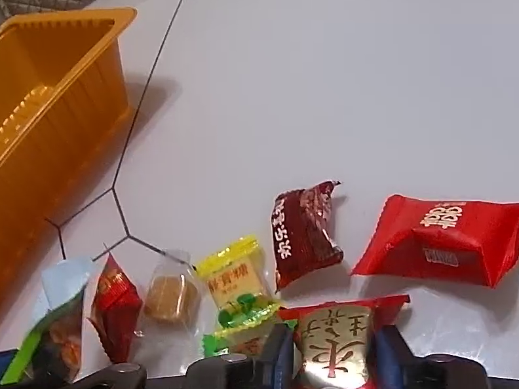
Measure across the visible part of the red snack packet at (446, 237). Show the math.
True span ≈ 3.0 cm
Opposite edges: (446, 201), (446, 279)
Span in the image = 279 - 201 = 78 px
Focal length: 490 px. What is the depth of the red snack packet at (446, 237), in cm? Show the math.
Depth = focal length × true span / span in the image = 490 × 3.0 / 78 = 18.8 cm
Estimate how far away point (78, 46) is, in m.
0.315
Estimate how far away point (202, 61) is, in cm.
33.6
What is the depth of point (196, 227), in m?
0.247
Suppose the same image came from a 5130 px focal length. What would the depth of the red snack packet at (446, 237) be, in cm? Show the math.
Depth = focal length × true span / span in the image = 5130 × 3.0 / 78 = 197.3 cm
